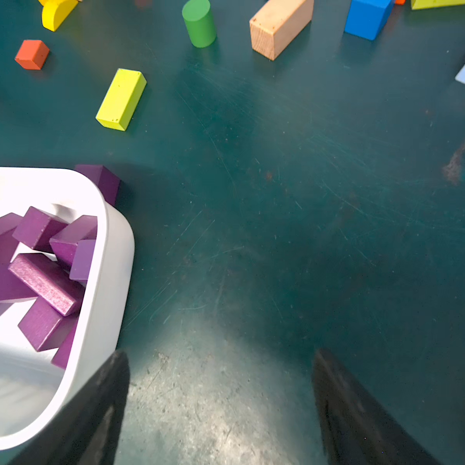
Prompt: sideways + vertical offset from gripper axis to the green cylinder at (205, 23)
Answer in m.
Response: Left: 0.012 m and up: 0.138 m

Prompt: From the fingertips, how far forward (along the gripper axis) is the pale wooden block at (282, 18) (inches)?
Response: 9.0 in

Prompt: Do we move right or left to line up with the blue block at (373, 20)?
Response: Right

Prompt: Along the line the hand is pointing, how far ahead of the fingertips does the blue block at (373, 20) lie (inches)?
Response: 8.6 in

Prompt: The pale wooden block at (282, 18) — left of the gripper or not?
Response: Nope

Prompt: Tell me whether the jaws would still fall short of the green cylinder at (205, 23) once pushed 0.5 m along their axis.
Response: Nope

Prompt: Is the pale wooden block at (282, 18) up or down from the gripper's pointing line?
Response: Up

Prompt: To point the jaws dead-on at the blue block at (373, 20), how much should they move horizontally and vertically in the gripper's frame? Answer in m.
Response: Right: 0.138 m and up: 0.133 m

